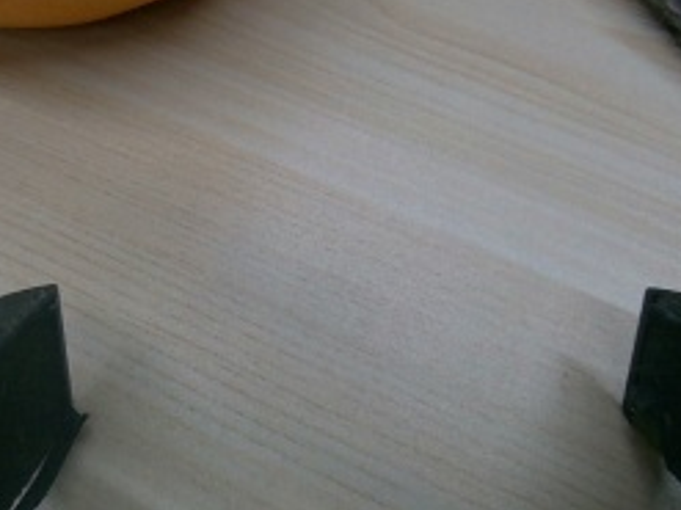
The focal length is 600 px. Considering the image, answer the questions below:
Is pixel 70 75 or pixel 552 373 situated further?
pixel 70 75

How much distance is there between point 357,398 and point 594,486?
39 millimetres

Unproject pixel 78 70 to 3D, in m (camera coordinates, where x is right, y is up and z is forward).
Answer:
(-0.058, 0.041, 0.130)

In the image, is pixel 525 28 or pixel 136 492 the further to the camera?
pixel 525 28

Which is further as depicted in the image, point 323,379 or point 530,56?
point 530,56

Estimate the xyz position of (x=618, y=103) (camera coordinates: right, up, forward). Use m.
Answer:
(0.060, 0.033, 0.135)

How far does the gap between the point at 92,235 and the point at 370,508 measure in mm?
69

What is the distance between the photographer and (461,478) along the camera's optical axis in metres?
0.094

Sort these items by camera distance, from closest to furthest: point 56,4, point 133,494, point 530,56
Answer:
point 133,494 < point 56,4 < point 530,56

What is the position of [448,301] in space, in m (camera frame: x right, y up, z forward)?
(0.019, -0.008, 0.109)

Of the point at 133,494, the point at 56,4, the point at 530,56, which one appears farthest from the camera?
the point at 530,56

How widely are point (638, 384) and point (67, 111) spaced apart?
11.8 cm

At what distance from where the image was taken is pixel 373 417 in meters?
0.097

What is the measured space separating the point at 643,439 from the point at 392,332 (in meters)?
0.043

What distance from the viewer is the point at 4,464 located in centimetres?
6.2

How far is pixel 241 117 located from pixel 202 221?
27 millimetres

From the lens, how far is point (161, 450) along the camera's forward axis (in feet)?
0.301

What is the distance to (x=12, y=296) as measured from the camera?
7.3cm

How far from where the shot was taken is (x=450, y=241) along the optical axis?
0.378ft

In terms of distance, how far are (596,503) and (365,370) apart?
0.040 meters

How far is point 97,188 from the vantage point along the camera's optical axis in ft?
0.377

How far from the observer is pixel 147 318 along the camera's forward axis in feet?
0.336

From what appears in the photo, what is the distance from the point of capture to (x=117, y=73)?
5.11 inches
